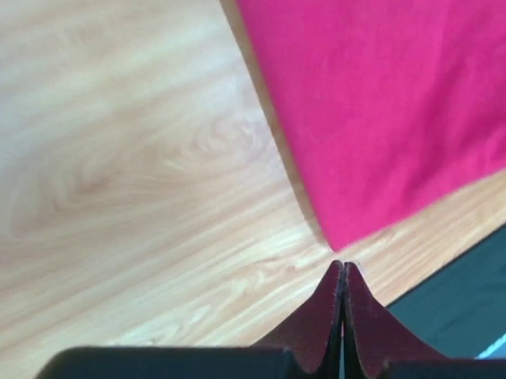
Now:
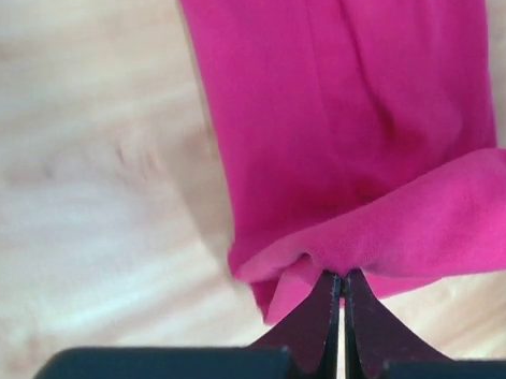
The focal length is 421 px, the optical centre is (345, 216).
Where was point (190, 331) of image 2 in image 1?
[92, 0]
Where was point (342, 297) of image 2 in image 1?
on the gripper
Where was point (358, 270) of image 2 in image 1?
on the gripper
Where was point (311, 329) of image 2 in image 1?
on the gripper
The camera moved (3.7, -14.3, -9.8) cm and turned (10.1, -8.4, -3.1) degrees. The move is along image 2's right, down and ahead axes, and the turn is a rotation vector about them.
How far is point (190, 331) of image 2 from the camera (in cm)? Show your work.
Same point in image 1: (92, 0)
Lens distortion: small
Without the rotation = (92, 0) rotated by (-10.1, 8.4, 3.1) degrees = (192, 88)
Shift in y = 88 − 331 = -243 px
Pixels from centre = 88 − 216 = -128 px
Depth = (focal length × move down − pixels from centre × move ahead) ÷ shift = (421 × (-14.3) − (-128) × (-9.8)) ÷ (-243) = (-6020.3 − 1254.4) ÷ (-243) = -7274.7 ÷ (-243) = 29.9 cm
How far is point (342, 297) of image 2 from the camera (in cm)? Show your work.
Same point in image 1: it moves with the camera, so can't triangulate
Estimated depth ≈ 11.5 cm
